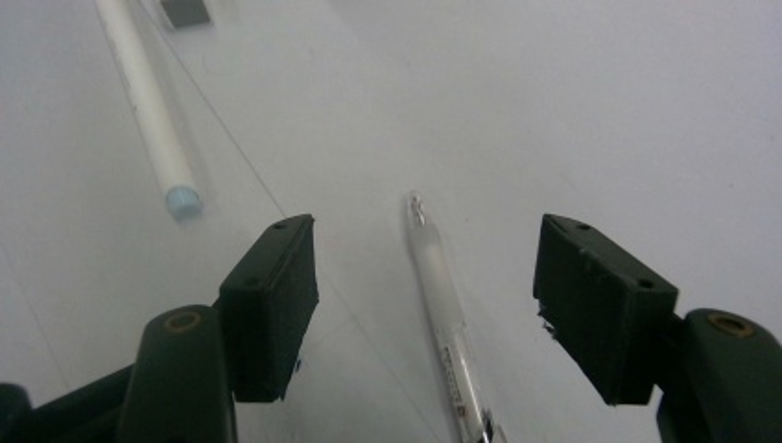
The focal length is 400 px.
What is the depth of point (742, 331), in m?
0.063
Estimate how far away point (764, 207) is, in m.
0.180
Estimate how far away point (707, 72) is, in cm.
20.3
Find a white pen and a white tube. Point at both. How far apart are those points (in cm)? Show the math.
White pen: at (476, 419), depth ≈ 13.3 cm
White tube: at (154, 117), depth ≈ 16.0 cm
Difference in the image plane ≈ 16.4 cm
Depth difference = 16.0 - 13.3 = 2.7 cm
Total distance = √(difference in the image plane² + depth difference²) = √(16.4² + 2.7²) = 16.6 cm
